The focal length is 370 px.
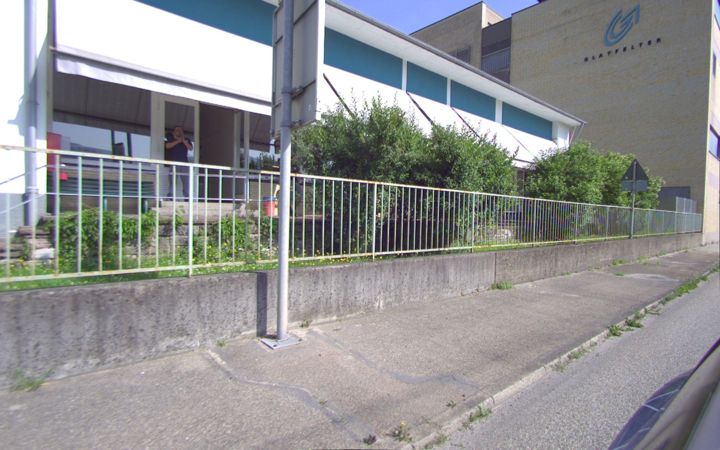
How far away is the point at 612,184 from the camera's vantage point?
14716 mm

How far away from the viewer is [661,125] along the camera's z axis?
24413 mm

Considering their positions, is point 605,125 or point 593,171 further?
point 605,125

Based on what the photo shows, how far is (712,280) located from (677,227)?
34.4ft

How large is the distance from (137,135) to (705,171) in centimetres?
3266

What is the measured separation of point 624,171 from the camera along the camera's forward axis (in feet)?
48.8

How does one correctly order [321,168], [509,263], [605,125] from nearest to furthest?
[321,168] < [509,263] < [605,125]

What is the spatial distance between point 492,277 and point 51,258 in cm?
734

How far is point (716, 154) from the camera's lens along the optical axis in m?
24.1

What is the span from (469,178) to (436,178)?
2.67 feet

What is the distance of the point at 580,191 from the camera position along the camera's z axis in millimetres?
12872

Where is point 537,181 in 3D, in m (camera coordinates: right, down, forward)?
(6.80, -1.41, 13.88)

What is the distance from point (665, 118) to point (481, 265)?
26.0 meters

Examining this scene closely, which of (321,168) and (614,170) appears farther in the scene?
(614,170)

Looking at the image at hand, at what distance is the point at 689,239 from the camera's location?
62.8ft

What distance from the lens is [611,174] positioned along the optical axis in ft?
50.6

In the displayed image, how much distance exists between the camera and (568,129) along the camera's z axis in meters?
23.4

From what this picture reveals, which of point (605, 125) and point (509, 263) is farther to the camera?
point (605, 125)

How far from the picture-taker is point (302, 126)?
13.1 feet

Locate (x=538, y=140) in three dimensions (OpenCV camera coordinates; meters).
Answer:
(10.12, -4.24, 20.50)

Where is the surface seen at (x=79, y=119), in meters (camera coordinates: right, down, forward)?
(-12.70, -4.48, 17.14)

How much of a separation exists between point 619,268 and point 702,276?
1.81 metres

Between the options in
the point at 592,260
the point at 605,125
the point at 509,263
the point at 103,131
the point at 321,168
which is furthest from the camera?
the point at 605,125
